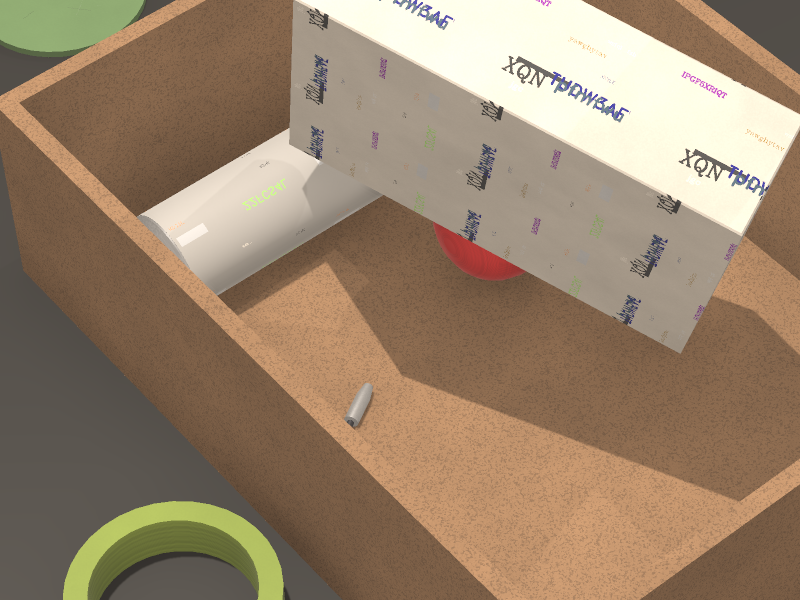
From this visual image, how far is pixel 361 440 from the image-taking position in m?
1.09

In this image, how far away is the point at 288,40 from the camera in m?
1.33

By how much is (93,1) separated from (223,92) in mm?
155

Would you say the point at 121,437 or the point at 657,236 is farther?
the point at 121,437

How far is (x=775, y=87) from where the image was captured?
4.049 ft

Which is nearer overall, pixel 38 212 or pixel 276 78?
pixel 38 212

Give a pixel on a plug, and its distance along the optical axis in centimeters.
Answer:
(359,405), 124.7 centimeters

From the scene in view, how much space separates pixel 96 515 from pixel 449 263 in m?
0.22

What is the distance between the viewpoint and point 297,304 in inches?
51.08

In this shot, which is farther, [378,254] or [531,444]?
[378,254]

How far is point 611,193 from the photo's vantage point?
1.11m

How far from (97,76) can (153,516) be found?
21.6 cm

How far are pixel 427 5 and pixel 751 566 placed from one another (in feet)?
0.89

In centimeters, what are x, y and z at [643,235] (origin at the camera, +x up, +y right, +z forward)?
(2.8, 10.5, 113.7)

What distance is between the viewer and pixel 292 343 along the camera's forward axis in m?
1.28

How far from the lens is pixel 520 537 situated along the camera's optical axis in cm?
120.3

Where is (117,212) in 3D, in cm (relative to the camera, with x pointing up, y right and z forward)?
(3.9, -12.7, 118.0)

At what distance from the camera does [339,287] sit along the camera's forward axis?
1304mm
